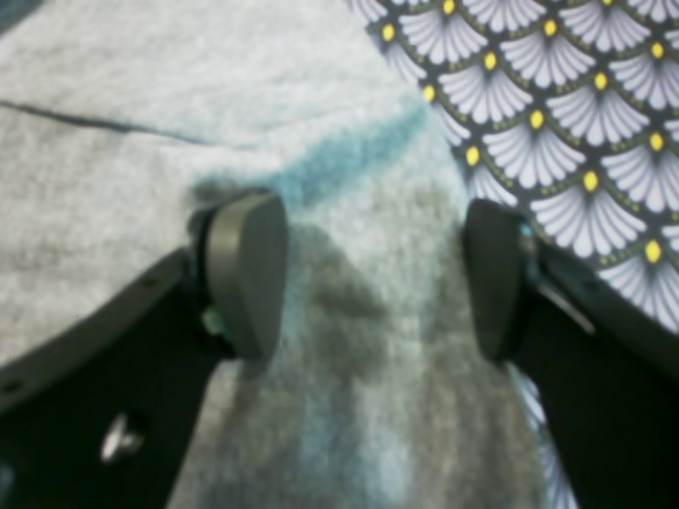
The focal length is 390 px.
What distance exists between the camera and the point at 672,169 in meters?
0.118

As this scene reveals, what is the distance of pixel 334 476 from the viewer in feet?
0.329

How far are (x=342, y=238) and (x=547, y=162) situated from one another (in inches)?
2.88

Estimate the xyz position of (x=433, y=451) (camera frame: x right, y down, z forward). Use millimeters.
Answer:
(23, 49, 94)

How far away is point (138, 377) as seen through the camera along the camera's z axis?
6.9 centimetres

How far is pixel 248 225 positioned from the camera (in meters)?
0.082

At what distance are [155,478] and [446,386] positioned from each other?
0.063 m

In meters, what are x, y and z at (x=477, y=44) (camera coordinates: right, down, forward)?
(0.050, -0.077, 0.137)

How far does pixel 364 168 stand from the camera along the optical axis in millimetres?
123

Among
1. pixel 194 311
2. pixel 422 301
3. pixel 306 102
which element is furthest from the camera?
pixel 306 102

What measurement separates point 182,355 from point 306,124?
0.080 m

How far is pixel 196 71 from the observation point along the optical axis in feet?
0.452

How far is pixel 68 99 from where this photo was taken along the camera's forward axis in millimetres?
137

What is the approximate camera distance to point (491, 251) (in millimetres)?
88

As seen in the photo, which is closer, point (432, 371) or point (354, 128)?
point (432, 371)

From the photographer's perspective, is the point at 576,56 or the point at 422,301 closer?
the point at 422,301

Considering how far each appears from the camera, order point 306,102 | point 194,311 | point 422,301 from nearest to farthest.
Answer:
1. point 194,311
2. point 422,301
3. point 306,102

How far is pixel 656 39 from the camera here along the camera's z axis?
13.1cm

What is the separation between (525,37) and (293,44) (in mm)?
84

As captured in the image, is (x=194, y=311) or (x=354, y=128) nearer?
(x=194, y=311)

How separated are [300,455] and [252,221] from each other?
6.2cm

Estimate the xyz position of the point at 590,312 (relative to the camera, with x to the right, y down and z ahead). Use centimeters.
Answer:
(4.3, 1.0, 6.3)

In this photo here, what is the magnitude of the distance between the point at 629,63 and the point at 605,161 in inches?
1.64
